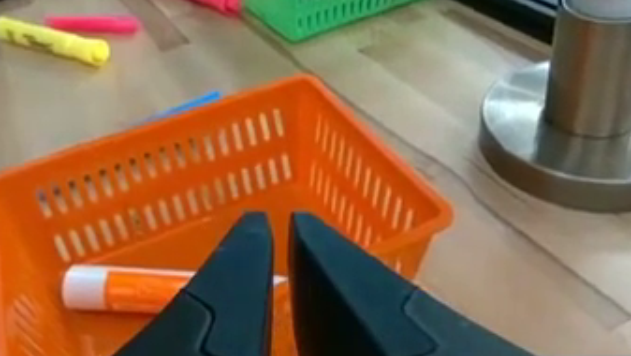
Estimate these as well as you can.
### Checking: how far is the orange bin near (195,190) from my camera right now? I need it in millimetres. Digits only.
281

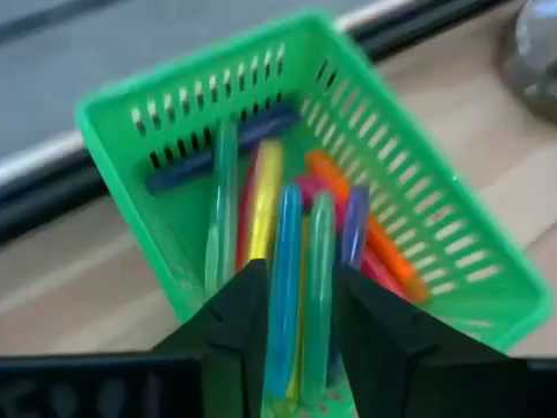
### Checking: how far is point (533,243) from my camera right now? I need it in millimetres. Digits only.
197

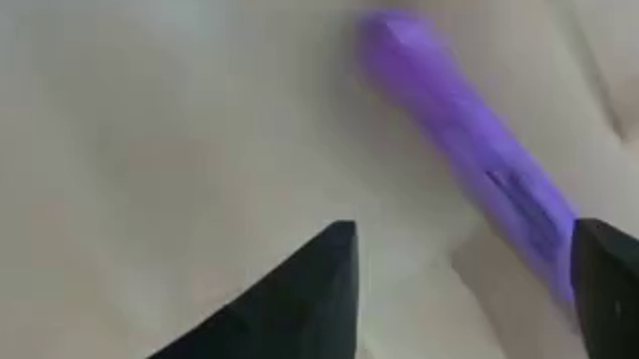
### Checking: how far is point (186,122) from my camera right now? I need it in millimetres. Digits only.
164

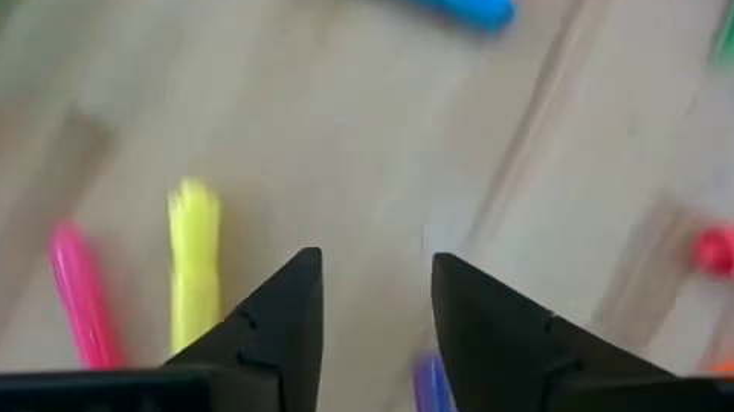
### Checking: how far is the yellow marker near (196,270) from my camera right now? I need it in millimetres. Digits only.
170

